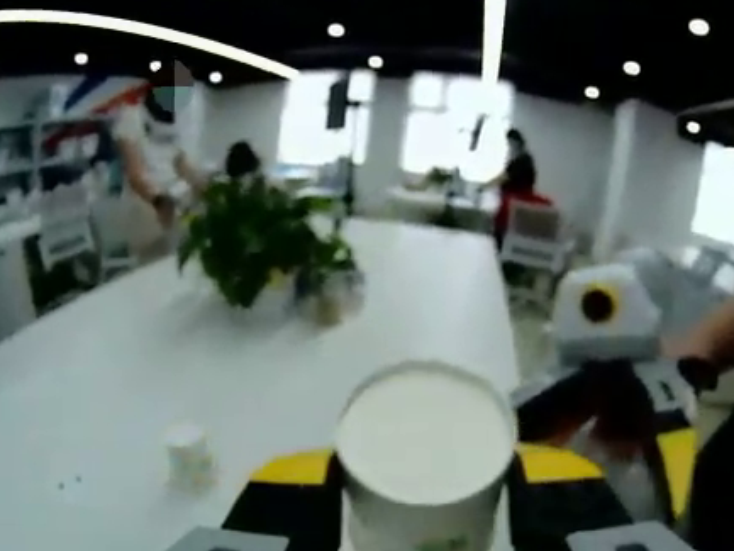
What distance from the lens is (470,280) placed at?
116.4 cm

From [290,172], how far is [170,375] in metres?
5.07

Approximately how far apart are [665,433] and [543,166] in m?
5.20

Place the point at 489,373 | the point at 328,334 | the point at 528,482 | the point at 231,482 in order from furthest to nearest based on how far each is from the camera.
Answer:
1. the point at 328,334
2. the point at 489,373
3. the point at 231,482
4. the point at 528,482

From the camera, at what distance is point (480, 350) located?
0.73m

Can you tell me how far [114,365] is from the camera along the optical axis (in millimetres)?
572

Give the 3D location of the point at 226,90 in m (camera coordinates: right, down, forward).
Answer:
(-2.470, -3.122, 5.230)

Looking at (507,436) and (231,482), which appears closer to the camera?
(507,436)

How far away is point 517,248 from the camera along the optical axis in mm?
2498

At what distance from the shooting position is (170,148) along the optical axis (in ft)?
4.22

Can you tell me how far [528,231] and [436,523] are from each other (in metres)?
2.66

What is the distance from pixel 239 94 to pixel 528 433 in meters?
6.31

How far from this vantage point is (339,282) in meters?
0.81

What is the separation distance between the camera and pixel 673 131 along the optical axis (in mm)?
3220

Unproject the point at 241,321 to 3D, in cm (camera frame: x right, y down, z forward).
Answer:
(-29.2, 10.1, 79.5)

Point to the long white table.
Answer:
(107,390)

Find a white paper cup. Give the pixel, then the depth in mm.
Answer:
[424, 468], 88 mm

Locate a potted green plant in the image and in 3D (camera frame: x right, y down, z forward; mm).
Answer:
(251,239), at (-220, -68, 660)

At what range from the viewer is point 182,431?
0.35m
